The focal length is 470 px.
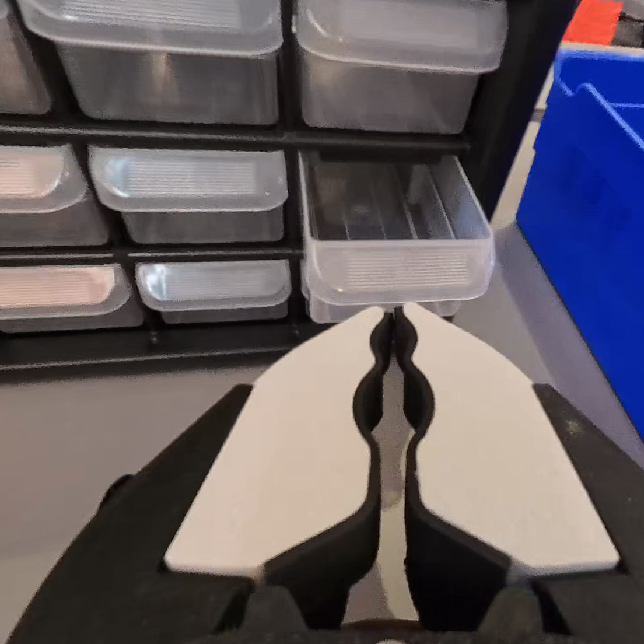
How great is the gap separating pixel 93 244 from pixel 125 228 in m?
0.012

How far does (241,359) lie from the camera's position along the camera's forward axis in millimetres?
234

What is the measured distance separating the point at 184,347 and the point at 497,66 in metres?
0.160

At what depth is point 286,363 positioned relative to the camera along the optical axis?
0.103 meters

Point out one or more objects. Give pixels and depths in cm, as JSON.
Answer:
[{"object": "black cabinet", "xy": [203, 133], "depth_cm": 14.9}]

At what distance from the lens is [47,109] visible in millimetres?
146

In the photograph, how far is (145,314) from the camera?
8.30 inches

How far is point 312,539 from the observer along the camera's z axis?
0.215 ft

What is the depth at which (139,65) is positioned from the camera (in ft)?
0.446

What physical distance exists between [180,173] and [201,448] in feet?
0.321

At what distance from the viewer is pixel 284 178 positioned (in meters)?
0.157

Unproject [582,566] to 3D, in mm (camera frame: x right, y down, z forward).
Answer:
(35, 33, 56)

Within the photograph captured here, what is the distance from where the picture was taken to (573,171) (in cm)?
23.2

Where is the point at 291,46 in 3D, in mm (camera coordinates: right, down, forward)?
(-6, -73, 133)
